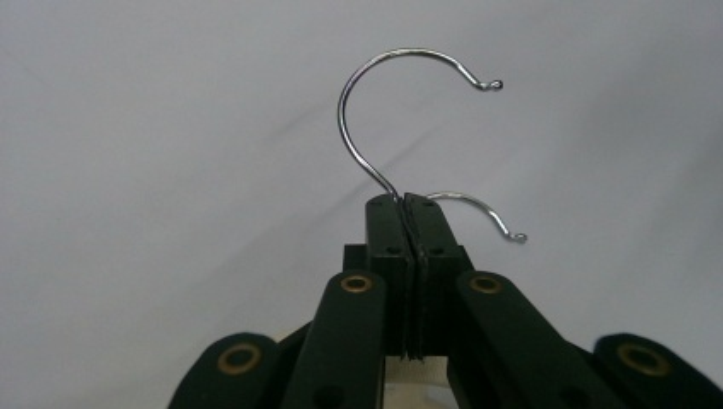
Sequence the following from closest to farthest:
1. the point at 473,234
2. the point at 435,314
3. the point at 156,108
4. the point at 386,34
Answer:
1. the point at 435,314
2. the point at 473,234
3. the point at 156,108
4. the point at 386,34

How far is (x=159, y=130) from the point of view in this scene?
0.169 metres

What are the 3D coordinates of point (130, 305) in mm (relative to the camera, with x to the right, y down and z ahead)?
(-83, 36, 131)

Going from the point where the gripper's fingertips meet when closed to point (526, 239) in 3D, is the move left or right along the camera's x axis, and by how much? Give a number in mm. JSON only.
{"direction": "right", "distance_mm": 57}

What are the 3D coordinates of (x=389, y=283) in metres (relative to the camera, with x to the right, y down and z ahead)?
(0.006, 0.017, 0.078)

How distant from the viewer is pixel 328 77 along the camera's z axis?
7.46 inches

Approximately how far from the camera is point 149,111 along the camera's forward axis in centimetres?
17.4

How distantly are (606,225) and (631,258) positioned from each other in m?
0.016

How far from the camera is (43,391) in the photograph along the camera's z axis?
0.118 m

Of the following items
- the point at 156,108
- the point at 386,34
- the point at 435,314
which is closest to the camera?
the point at 435,314

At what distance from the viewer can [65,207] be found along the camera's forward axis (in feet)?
0.487

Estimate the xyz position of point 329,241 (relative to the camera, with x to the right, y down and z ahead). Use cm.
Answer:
(-1.3, 1.4, 14.7)

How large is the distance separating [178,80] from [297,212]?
9.7 centimetres

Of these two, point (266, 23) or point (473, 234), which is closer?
point (473, 234)

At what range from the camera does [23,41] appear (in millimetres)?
191

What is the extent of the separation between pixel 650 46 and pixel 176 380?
286 mm

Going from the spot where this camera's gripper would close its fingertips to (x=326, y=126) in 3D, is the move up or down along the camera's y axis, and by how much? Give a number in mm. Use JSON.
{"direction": "up", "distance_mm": 44}

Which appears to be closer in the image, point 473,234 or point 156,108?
point 473,234

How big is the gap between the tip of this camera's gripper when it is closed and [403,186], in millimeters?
51

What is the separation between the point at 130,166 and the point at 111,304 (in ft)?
0.197

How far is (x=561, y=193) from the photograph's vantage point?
162mm

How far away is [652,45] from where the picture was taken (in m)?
0.212

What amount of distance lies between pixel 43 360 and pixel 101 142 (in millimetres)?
91

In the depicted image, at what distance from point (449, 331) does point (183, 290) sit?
10.3 cm

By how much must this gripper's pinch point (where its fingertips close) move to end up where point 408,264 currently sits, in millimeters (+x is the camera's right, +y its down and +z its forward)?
(0, 5, -35)

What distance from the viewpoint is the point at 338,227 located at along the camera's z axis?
15.0 cm
